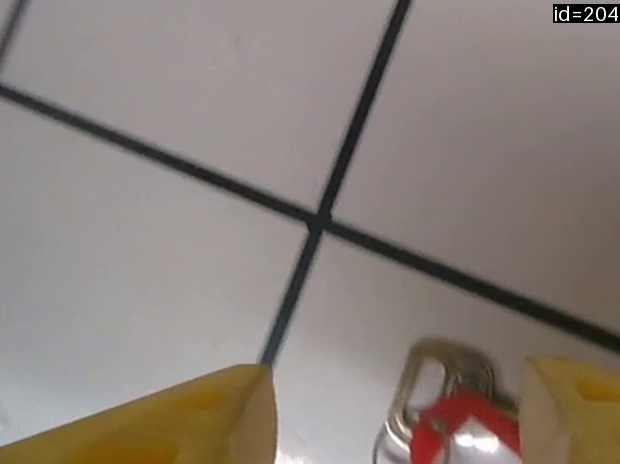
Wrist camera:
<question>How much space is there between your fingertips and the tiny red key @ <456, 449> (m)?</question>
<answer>~0.062 m.</answer>
